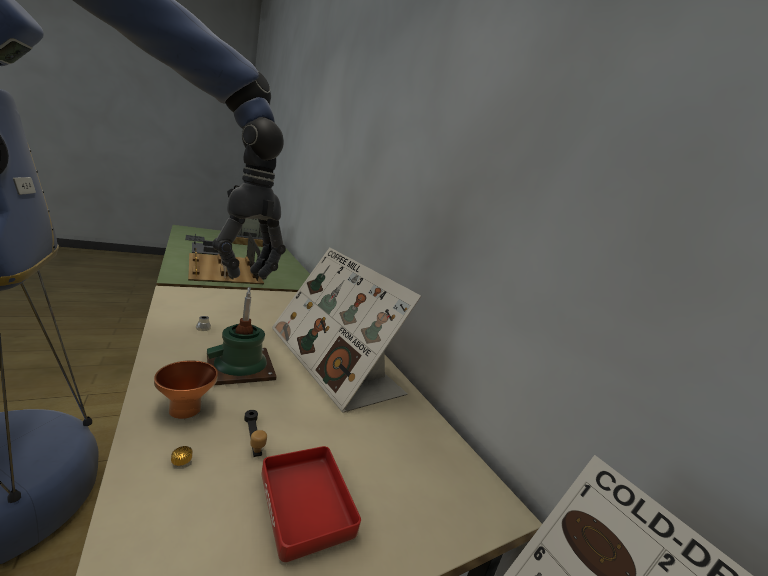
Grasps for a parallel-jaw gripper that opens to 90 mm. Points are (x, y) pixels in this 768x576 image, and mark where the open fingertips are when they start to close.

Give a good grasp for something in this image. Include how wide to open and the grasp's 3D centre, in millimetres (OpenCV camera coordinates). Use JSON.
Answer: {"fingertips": [[243, 449], [271, 449]], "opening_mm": 45, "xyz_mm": [-214, 272, 576]}

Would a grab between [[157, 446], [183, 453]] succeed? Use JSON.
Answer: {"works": false, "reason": "finger_hits_object"}

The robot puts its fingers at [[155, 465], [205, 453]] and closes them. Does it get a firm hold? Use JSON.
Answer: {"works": true}

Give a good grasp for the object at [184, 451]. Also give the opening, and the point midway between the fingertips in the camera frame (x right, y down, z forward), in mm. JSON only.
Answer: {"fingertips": [[162, 463], [199, 457]], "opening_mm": 50, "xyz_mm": [-315, 268, 530]}

